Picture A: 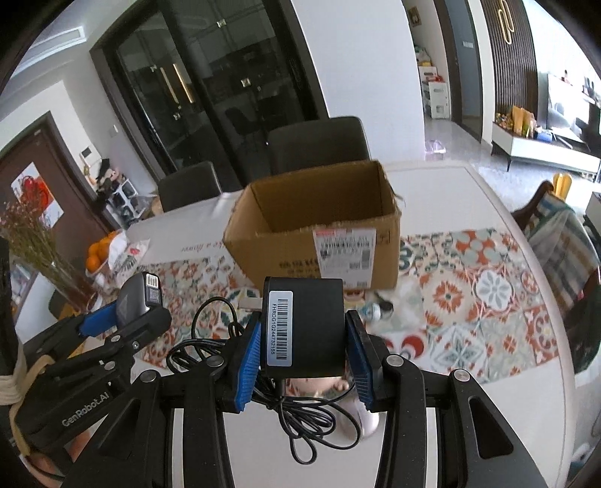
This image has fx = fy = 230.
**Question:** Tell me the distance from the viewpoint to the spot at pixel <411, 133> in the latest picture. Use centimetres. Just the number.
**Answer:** 116.9

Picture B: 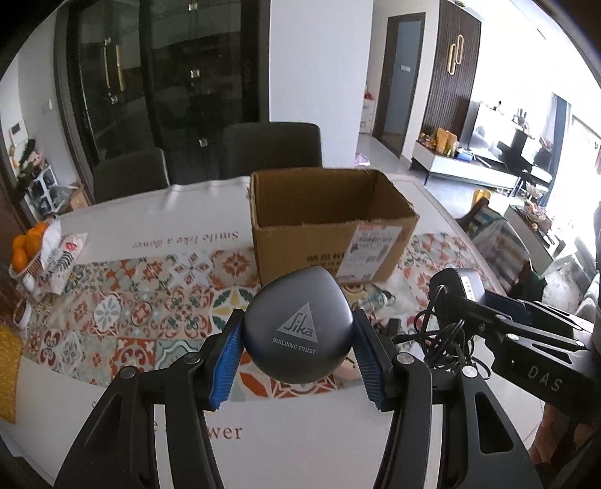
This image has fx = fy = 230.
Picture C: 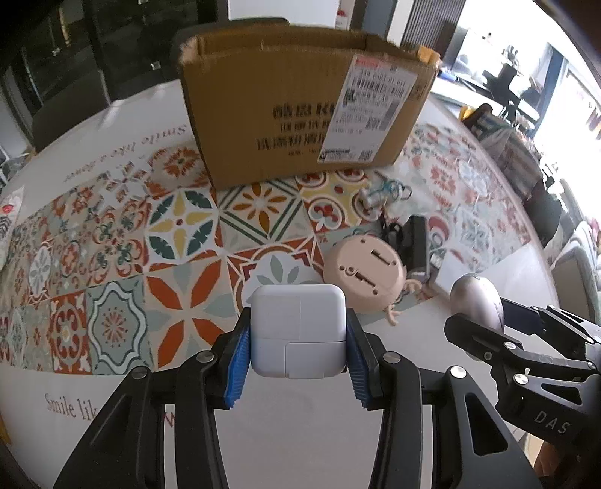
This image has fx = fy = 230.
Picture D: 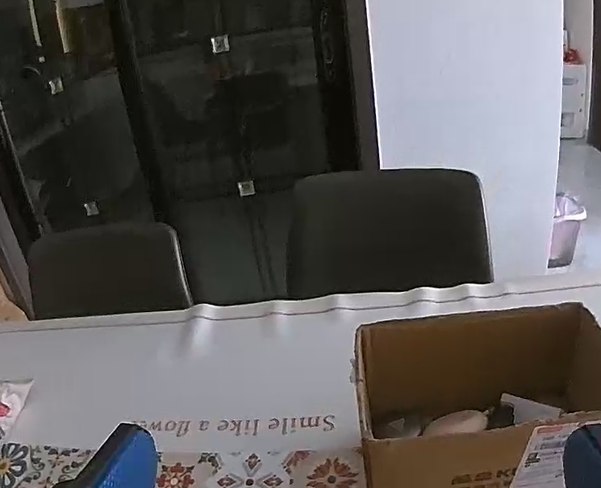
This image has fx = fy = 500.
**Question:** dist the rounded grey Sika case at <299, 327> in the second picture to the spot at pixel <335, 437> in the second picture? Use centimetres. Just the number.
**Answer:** 25.1

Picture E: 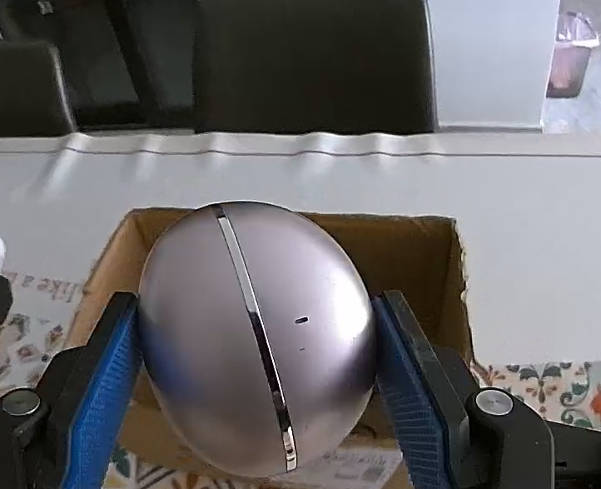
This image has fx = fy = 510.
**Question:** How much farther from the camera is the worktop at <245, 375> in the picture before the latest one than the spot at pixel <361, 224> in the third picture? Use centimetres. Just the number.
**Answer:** 39.8

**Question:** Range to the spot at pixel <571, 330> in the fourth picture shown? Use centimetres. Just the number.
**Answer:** 43.4

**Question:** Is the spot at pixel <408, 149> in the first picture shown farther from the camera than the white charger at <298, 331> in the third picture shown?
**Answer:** yes

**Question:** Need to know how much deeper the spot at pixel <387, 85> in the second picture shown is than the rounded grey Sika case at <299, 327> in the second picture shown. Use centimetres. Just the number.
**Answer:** 243.1

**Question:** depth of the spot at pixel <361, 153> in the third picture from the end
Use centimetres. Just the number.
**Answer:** 23.3

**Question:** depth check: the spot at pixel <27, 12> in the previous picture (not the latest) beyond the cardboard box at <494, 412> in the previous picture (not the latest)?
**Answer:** yes

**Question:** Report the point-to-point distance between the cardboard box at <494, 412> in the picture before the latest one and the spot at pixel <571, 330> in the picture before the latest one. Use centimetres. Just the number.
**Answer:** 11.4

